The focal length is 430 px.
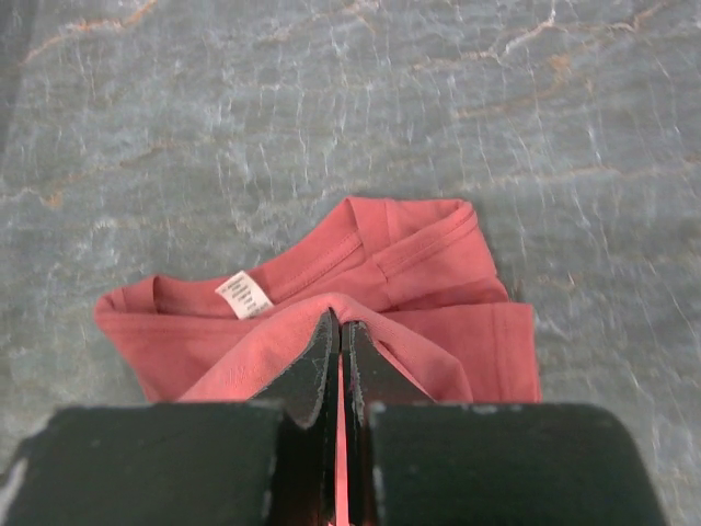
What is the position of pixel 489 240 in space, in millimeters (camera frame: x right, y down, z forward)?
(87, -15, 264)

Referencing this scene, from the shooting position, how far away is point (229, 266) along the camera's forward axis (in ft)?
0.993

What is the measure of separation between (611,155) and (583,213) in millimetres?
39

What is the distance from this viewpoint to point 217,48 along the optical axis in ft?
1.061

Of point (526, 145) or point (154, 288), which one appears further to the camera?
point (154, 288)

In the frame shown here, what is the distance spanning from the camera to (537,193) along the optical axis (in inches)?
10.25

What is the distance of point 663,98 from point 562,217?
3.56 inches

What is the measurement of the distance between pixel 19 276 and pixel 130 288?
0.431ft

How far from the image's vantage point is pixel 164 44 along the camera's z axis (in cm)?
33.5

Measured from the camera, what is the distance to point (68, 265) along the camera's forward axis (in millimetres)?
335

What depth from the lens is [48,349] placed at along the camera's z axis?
33.2 cm

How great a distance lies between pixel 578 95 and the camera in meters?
0.260

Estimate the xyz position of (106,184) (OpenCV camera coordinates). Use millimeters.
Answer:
(-190, -63, 335)

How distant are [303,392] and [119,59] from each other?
369 mm

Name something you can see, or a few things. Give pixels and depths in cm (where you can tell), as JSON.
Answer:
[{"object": "pink cloth", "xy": [294, 336]}, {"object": "shirt", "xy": [438, 285], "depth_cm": 26.1}]

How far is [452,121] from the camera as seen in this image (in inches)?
10.89

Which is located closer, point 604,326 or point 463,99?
point 604,326

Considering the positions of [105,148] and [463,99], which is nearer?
[463,99]
